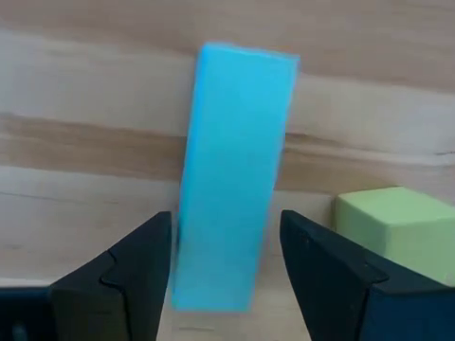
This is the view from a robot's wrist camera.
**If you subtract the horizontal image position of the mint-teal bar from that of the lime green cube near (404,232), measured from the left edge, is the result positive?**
Yes.

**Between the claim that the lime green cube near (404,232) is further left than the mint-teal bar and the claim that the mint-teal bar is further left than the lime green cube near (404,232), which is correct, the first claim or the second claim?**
The second claim.

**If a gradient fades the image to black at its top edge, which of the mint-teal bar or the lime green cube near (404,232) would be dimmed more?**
The mint-teal bar.

